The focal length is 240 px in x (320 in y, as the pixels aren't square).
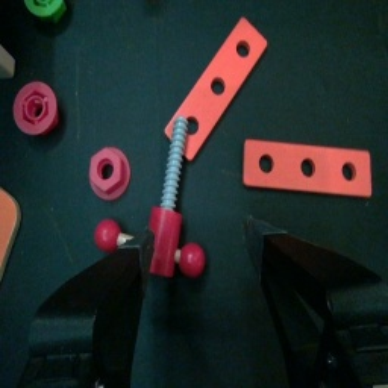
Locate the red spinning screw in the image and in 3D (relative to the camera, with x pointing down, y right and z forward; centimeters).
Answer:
(164, 229), at (1.7, -2.0, 15.6)

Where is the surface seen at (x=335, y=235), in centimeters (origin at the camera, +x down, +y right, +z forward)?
(2.2, 10.4, 17.5)

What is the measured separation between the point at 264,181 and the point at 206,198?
4.3 centimetres

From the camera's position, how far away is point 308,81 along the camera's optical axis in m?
0.191

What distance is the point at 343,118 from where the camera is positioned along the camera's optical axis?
186mm

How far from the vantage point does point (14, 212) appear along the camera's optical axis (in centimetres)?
17.0

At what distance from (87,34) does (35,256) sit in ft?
0.453

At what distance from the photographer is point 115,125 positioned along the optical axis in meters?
0.184

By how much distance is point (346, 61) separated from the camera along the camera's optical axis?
0.630 feet

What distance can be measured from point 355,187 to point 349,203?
0.010m

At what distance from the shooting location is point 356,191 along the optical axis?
0.570 ft

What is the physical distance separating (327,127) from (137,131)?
149 mm

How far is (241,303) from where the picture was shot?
16.7cm

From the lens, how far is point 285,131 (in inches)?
7.31

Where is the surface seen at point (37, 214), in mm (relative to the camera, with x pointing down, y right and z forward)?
(10, -116, 173)
